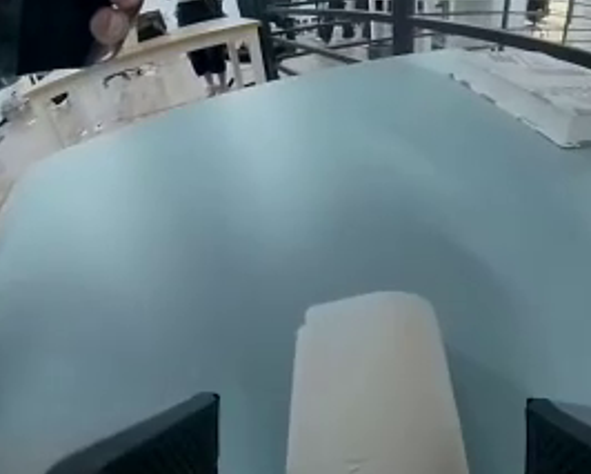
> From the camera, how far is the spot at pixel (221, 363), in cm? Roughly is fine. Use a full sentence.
The camera is separated from the spot at pixel (221, 363) by 16cm.
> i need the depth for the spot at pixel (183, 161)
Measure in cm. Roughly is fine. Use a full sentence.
From the viewpoint of this photo, the spot at pixel (183, 161) is 34cm away.
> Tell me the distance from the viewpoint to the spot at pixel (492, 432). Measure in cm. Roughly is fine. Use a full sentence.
Seen from the camera, the spot at pixel (492, 432) lies at a depth of 10cm.
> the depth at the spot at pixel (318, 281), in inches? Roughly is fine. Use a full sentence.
The spot at pixel (318, 281) has a depth from the camera of 7in.
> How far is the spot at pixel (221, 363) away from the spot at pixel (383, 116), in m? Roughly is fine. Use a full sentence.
The real-world distance between the spot at pixel (221, 363) and the spot at pixel (383, 116) is approximately 0.30m.
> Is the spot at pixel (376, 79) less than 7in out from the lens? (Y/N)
N
